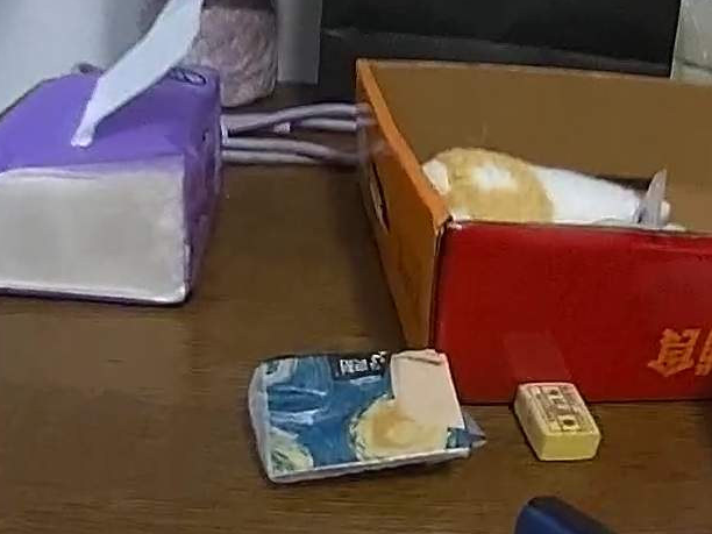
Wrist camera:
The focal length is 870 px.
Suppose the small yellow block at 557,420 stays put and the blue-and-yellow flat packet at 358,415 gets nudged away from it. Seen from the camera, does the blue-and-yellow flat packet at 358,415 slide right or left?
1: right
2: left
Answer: 2
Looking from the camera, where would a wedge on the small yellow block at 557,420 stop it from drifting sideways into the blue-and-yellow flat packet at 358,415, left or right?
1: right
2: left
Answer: 2
